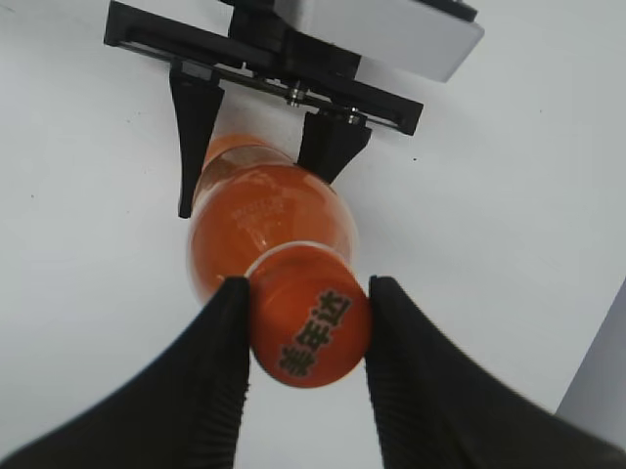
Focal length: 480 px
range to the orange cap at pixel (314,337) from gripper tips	0.017 metres.
